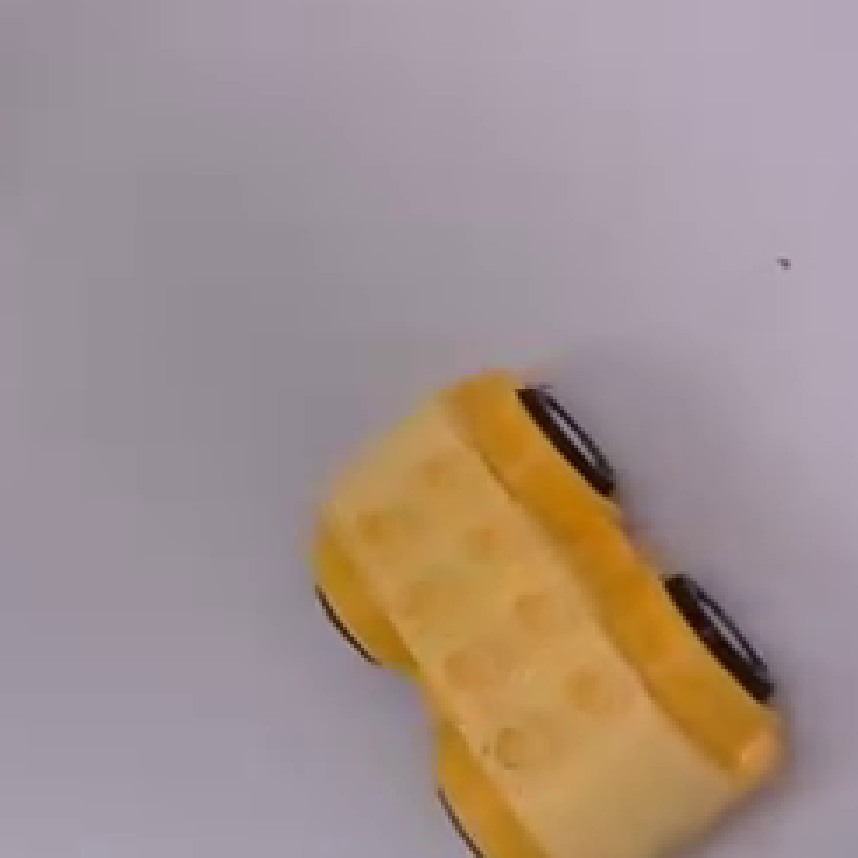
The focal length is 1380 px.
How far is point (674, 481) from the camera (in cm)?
28.0
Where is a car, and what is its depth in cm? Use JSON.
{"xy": [604, 719], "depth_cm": 23.4}
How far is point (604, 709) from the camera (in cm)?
23.4
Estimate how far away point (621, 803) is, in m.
0.235
